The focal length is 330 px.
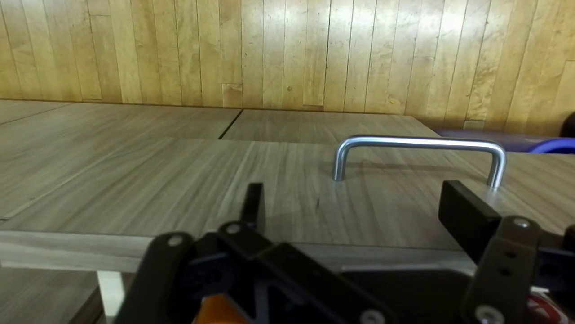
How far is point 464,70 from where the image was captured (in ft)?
2.831

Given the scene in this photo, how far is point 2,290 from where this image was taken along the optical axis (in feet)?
0.741

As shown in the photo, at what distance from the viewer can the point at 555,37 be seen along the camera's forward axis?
2.716 feet

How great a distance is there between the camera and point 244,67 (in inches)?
34.76

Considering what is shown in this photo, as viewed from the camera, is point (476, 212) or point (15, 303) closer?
point (476, 212)

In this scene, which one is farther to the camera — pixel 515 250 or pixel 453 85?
pixel 453 85

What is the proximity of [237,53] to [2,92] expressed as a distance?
68.4cm

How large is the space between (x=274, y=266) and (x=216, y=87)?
0.868 metres

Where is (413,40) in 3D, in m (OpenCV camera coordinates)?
(0.318, -0.312, 0.845)

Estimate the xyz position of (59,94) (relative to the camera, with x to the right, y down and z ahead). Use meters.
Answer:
(-0.649, -0.191, 0.931)

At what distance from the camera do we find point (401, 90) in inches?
34.84

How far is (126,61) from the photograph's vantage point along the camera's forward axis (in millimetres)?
894

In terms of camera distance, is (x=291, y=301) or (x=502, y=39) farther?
(x=502, y=39)

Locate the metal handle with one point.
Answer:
(417, 141)

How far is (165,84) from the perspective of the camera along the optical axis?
90.8 centimetres

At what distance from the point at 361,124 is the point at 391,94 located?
0.732 feet

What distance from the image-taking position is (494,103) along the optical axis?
34.87 inches

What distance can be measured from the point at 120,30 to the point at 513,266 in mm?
1003
